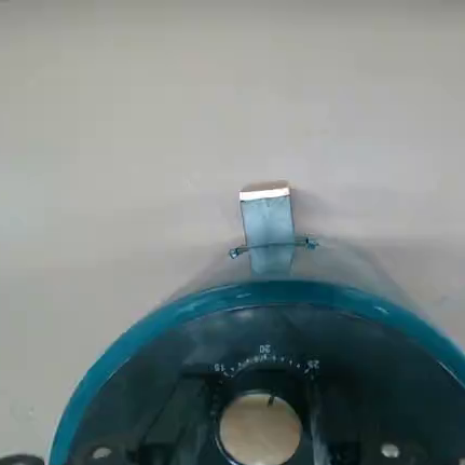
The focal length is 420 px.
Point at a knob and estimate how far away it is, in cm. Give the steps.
Location: (261, 433)
Edges: (222, 412), (296, 449)
Apparent size = sqrt((296 - 222)**2 + (449 - 412)**2) = 83 px
Real size ~ 3.0 cm
Distance from the camera = focal length * real size / apparent size = 420 * 3.0 / 83 = 15.2 cm
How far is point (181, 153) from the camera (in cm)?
42.5
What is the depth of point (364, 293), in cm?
16.9
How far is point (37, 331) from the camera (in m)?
0.453
